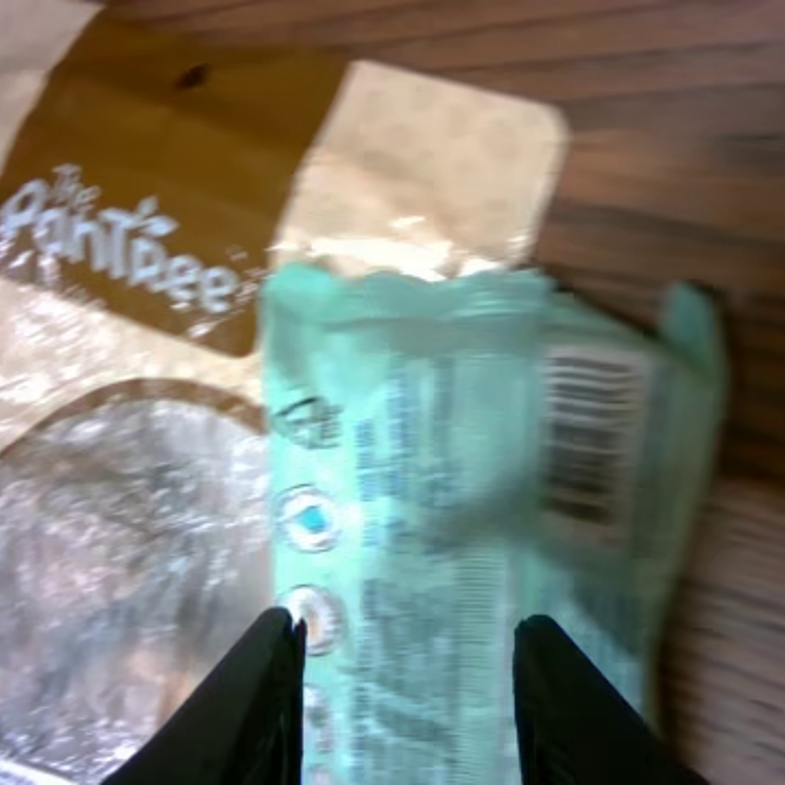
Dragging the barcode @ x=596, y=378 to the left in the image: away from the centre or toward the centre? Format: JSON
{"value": "toward the centre"}

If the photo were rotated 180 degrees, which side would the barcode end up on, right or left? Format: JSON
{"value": "left"}

